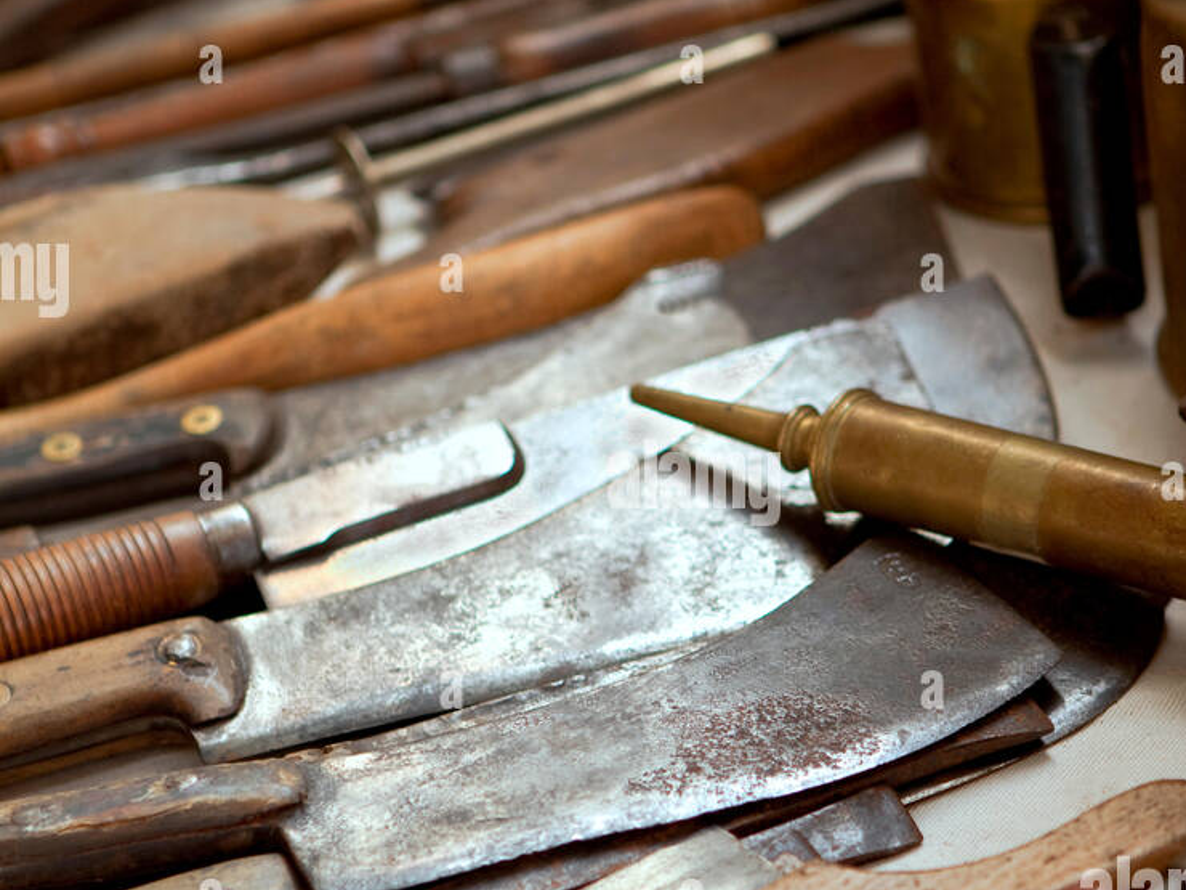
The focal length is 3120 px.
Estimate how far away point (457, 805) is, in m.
0.867
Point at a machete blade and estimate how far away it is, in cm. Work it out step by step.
Location: (675, 730)
Edges: (289, 844), (1037, 631)
Size in pixels = √((1037 − 289)² + (844 − 631)²) = 778 px
True size ≈ 22.0 cm
Depth = focal length × true size ÷ size in pixels = 3120 × 22.0 ÷ 778 = 88.2 cm
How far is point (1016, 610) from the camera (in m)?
0.923
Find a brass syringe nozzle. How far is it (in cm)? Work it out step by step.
Location: (741, 422)
Edges: (632, 392), (810, 441)
Size in pixels = √((810 − 632)² + (441 − 392)²) = 185 px
True size ≈ 5.7 cm
Depth = focal length × true size ÷ size in pixels = 3120 × 5.7 ÷ 185 = 96.1 cm
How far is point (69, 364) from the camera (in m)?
1.104
